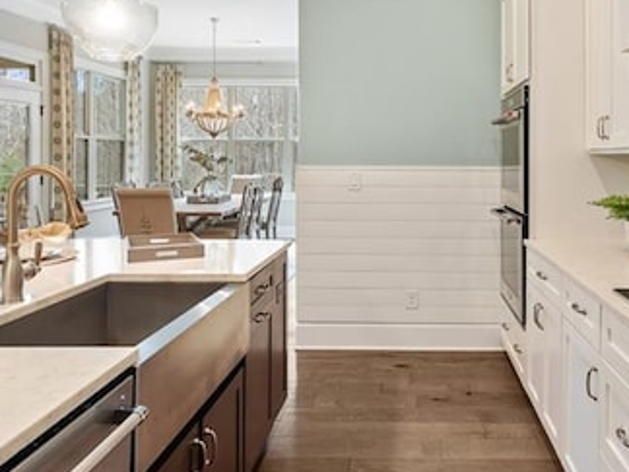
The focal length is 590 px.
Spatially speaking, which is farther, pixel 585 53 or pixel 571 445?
pixel 585 53

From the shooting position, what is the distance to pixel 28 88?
6620 millimetres

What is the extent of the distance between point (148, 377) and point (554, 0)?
2.45 metres

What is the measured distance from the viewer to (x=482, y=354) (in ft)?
12.2

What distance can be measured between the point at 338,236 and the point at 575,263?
194 centimetres

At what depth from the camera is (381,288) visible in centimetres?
386

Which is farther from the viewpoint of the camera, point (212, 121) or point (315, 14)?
point (212, 121)

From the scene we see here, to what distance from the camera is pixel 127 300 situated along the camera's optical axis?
2.25 meters

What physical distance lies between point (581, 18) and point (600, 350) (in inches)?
69.6

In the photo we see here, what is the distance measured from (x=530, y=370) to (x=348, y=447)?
89 centimetres

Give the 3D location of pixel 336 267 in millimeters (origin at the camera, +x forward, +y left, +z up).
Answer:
(3894, -165, -190)

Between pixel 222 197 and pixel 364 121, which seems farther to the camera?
pixel 222 197

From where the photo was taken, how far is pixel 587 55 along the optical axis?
262 cm

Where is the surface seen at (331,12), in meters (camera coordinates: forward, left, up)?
(3.74, -0.11, 1.47)

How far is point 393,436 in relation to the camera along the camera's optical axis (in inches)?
108

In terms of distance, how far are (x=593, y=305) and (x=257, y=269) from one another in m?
1.17

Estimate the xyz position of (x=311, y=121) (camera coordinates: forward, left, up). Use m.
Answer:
(3.84, 0.01, 0.76)

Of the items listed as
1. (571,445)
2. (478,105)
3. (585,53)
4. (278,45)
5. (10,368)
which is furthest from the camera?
(278,45)

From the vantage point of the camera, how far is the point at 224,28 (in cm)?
744

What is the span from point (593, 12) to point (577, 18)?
0.11 meters

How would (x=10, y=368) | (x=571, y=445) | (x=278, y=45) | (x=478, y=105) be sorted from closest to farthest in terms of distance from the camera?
(x=10, y=368), (x=571, y=445), (x=478, y=105), (x=278, y=45)

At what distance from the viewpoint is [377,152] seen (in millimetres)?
3797

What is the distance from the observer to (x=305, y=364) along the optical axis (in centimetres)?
369
